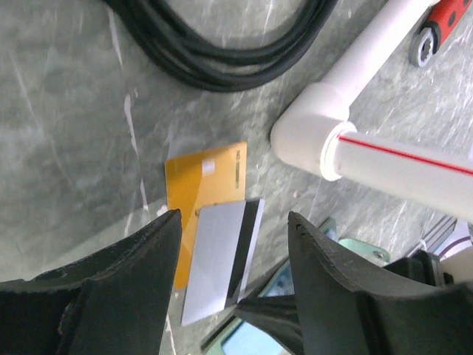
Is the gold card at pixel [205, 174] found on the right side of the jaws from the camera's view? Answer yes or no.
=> no
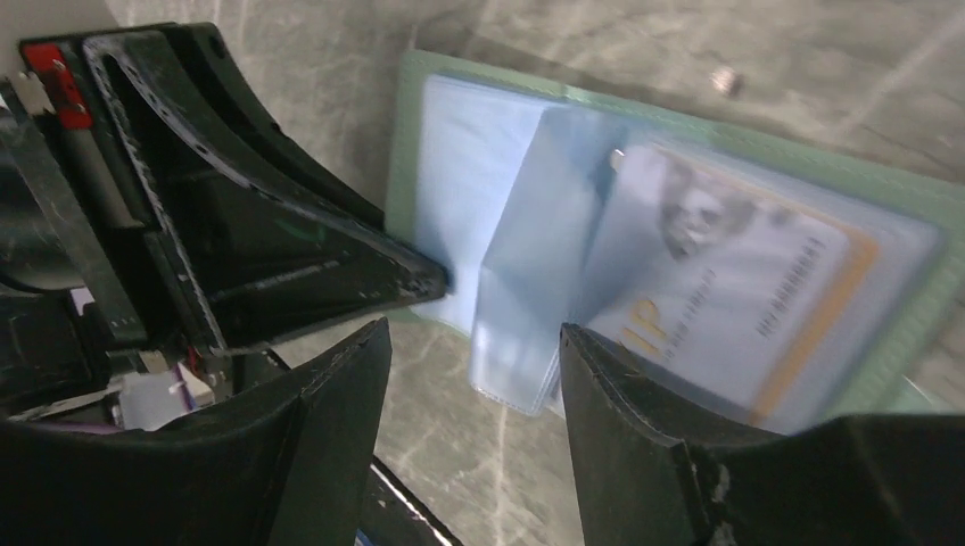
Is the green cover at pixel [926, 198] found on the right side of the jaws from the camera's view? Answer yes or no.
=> yes
